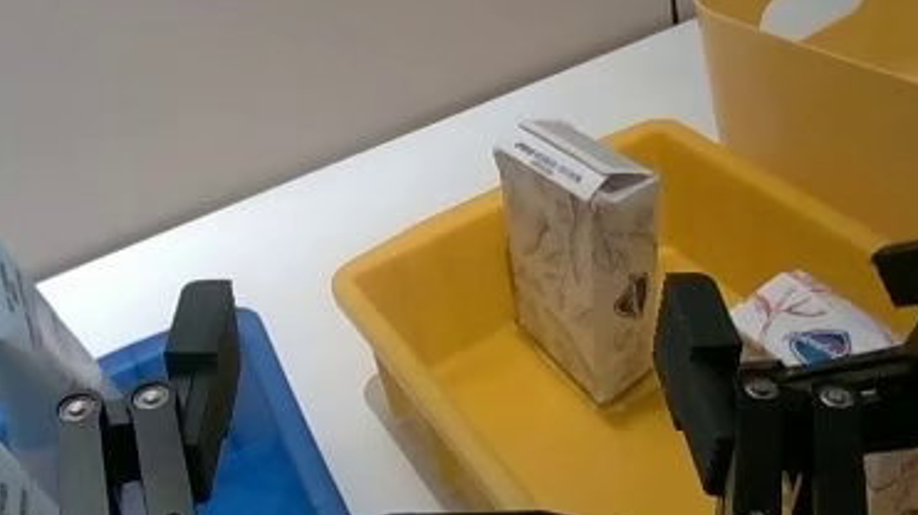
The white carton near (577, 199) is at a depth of 0.37 meters.
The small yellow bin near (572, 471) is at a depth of 0.39 meters.
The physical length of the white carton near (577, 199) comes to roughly 0.11 meters.
